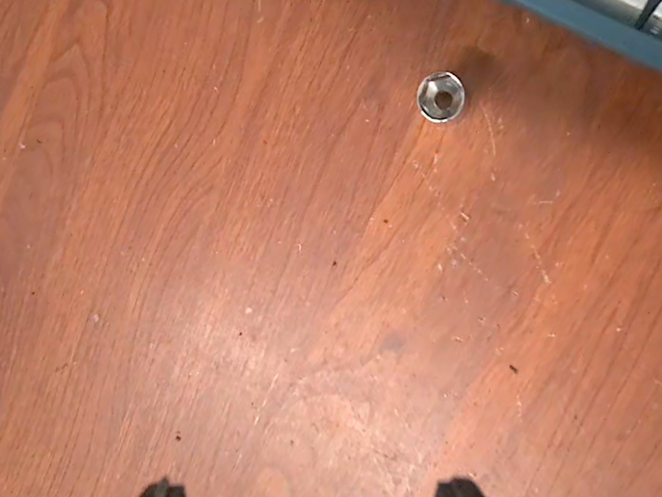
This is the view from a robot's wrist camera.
What's the distance from my viewpoint to the desktop at 320,304?
Answer:
The z-distance from the camera to the desktop at 320,304 is 9.7 inches.
what is distance of the socket at 441,95 to the camera
Answer:
The z-distance from the camera to the socket at 441,95 is 8.6 inches.
Checking: how far is the point at 503,94 from my camera right now?
Answer:
The distance between the lens and the point at 503,94 is 8.5 inches.
Length of the straight line joining the socket at 441,95 and the desktop at 320,304?
Answer:
Taking depth into account, the socket at 441,95 and the desktop at 320,304 are 3.6 inches apart.
